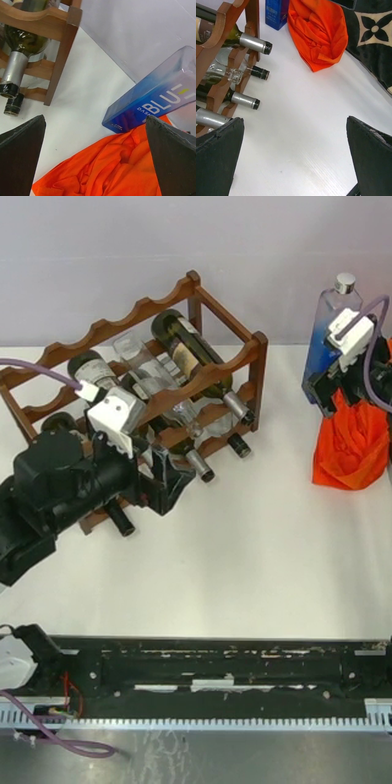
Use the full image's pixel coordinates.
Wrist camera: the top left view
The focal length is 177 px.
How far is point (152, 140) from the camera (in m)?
0.132
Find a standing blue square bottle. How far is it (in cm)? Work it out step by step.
Position in the image: (161, 100)
Edge pixels: (159, 65), (178, 108)
Apparent size = sqrt((178 - 159)^2 + (108 - 65)^2) = 47 px
True size ≈ 7.6 cm
Distance = focal length * true size / apparent size = 177 * 7.6 / 47 = 28.6 cm
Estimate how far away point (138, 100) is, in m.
0.317
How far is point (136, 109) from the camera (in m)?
0.336
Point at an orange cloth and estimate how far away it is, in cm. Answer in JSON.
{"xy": [108, 163], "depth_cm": 36.5}
